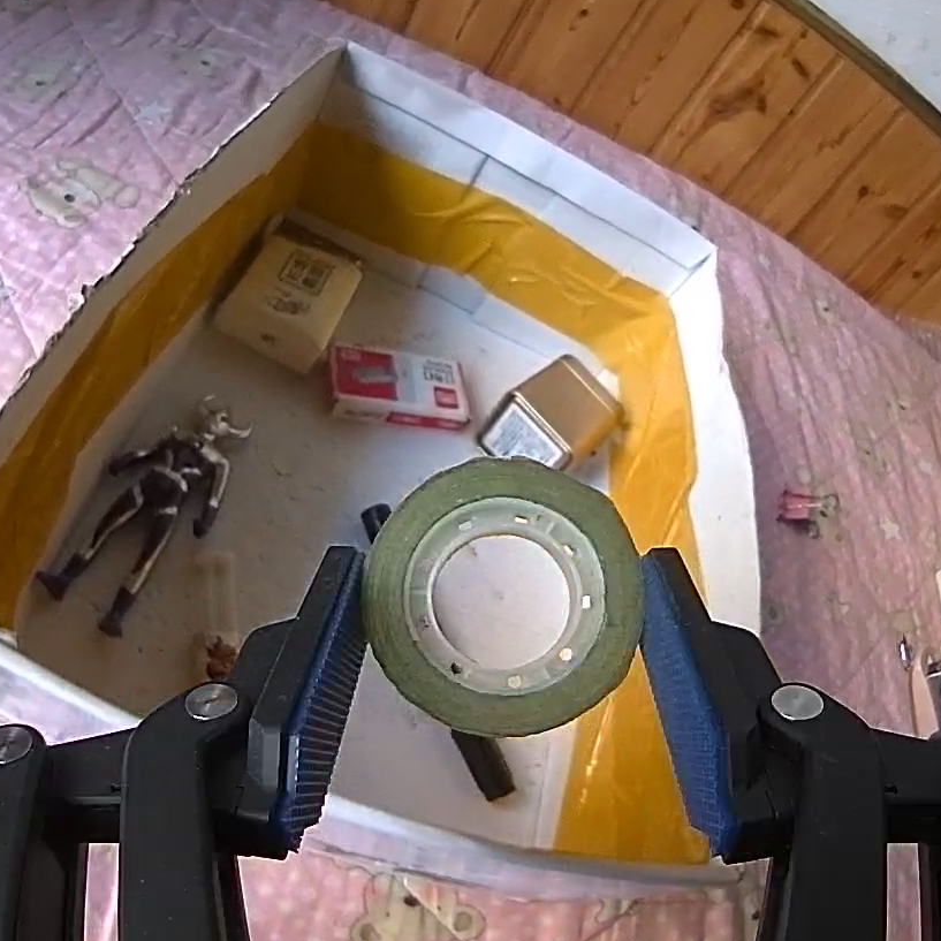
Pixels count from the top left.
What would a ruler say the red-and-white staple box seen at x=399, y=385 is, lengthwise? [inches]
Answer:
2.8
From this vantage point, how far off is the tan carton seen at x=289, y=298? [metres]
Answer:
0.328
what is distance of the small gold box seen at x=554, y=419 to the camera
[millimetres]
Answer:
335
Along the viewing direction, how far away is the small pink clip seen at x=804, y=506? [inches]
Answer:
17.9
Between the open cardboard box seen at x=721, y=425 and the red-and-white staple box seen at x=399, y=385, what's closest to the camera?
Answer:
open cardboard box
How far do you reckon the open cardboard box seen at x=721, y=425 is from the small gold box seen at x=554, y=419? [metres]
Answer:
0.082
